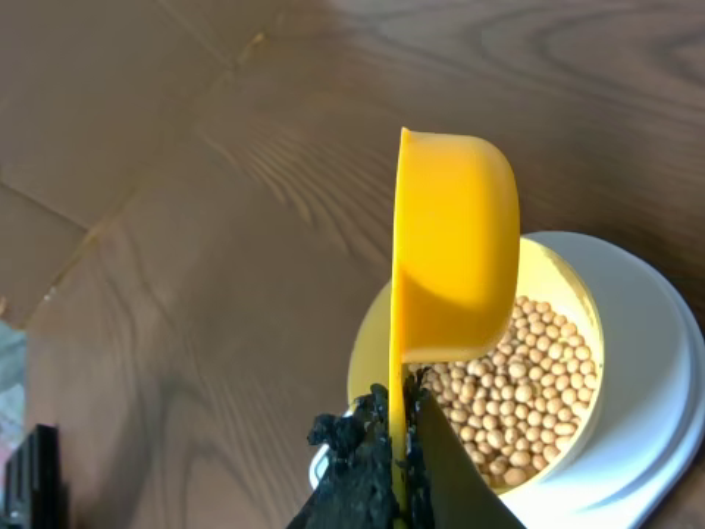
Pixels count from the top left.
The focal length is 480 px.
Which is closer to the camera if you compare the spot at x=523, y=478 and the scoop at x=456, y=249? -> The closer one is the scoop at x=456, y=249.
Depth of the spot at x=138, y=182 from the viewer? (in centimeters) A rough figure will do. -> Roughly 86 centimeters from the viewpoint.
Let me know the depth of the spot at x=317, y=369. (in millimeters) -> Depth: 370 millimeters.
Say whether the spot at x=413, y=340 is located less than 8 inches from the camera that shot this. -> yes
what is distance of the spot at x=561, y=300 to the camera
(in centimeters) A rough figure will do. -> I'd say 22 centimeters.
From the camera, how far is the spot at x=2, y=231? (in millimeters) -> That's 797 millimeters.
